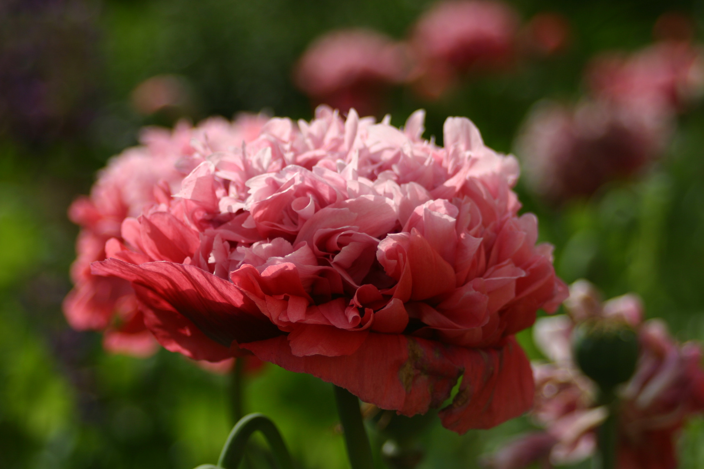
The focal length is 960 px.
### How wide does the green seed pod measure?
1.8cm.

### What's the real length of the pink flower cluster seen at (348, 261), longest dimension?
9.7cm.

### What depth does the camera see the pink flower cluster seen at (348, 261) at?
20.7cm.

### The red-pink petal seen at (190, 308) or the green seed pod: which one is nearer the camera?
The red-pink petal.

